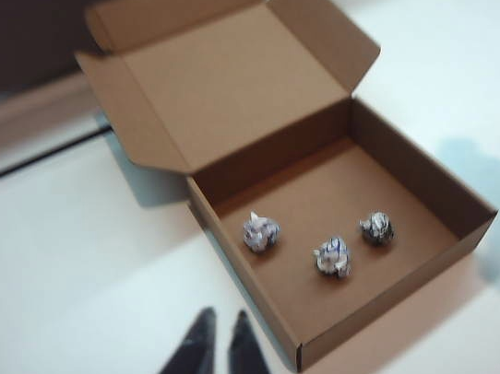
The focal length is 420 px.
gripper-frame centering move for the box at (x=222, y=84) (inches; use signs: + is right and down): -1.7, 2.8
